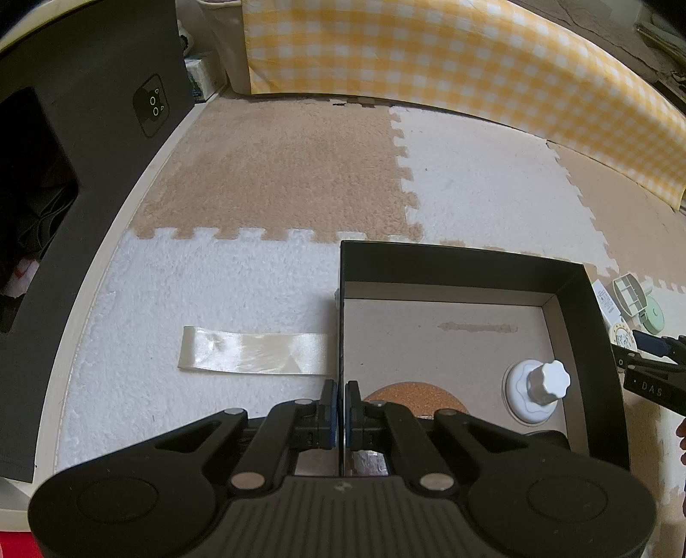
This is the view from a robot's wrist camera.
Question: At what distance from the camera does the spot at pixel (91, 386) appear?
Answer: The camera is 0.202 meters from the spot at pixel (91, 386).

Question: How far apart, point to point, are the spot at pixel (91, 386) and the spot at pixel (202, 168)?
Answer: I get 0.269 meters.

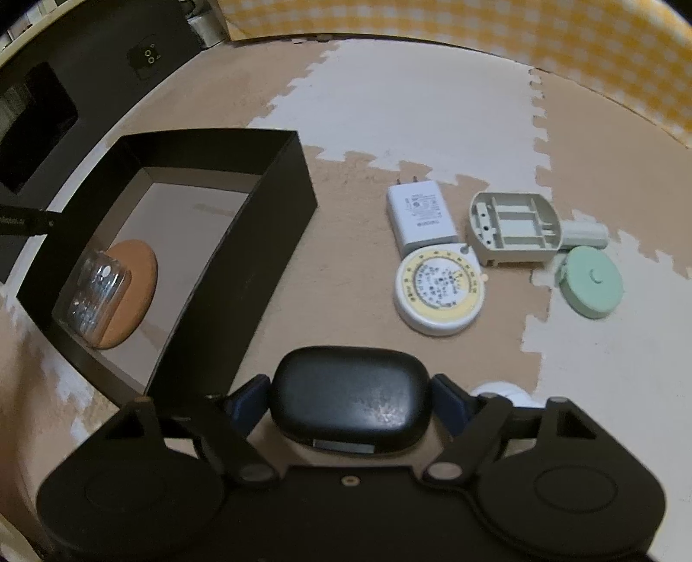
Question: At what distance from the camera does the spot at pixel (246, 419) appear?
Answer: The camera is 0.108 meters from the spot at pixel (246, 419).

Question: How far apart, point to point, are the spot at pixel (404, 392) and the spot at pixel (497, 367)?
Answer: I get 0.077 meters.

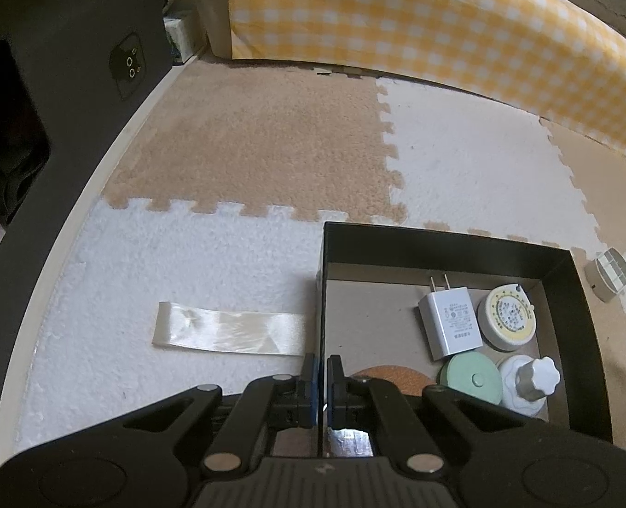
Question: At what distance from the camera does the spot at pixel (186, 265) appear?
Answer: The camera is 0.266 meters from the spot at pixel (186, 265).

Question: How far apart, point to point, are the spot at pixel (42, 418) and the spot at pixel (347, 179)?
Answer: I get 0.350 meters.

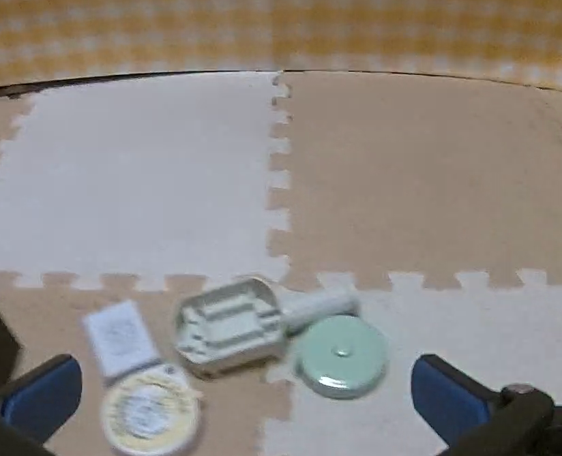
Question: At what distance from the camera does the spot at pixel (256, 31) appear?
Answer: The camera is 0.499 meters from the spot at pixel (256, 31).

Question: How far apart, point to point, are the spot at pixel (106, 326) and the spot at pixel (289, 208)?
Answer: I get 0.167 meters.

